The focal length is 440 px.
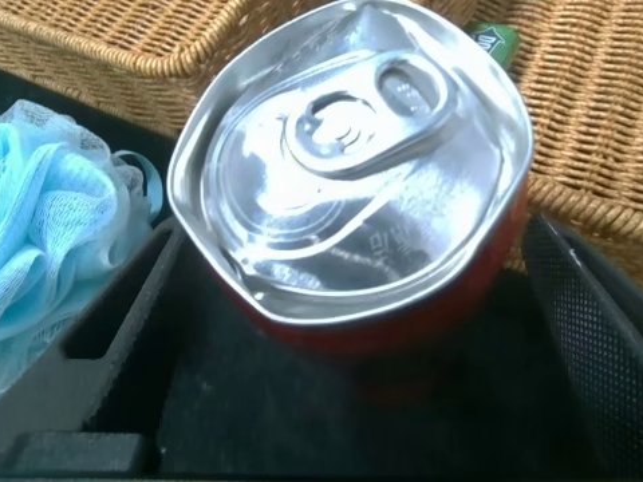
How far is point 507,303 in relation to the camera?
0.183 metres

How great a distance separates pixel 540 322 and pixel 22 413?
17.6 cm

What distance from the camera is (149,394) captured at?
0.285 feet

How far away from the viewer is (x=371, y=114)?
0.283 feet

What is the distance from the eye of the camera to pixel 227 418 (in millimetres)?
188

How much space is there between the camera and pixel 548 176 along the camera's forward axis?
0.198 m

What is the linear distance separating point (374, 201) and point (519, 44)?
7.46 inches

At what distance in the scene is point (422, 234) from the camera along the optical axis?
78mm

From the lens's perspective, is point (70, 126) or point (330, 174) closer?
point (330, 174)

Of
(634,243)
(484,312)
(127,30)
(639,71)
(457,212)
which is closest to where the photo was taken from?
(457,212)

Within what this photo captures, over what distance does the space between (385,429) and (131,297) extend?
122 millimetres

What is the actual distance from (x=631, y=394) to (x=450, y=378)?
10.3 cm

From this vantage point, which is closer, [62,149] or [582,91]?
[62,149]

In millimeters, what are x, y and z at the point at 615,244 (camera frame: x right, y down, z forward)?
(94, 1, 136)

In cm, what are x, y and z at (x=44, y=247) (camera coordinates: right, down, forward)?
(-9.3, 0.2, 14.8)

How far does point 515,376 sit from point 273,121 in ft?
0.469

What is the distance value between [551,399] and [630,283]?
0.307 ft

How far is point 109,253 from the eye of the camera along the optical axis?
0.160 m

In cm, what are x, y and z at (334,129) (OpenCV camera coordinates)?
(0.3, -2.2, 8.7)

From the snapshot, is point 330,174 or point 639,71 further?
point 639,71

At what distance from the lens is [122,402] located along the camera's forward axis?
7.6 centimetres

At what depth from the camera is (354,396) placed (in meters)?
0.181

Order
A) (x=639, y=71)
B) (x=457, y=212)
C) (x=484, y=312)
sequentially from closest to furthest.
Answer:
1. (x=457, y=212)
2. (x=484, y=312)
3. (x=639, y=71)
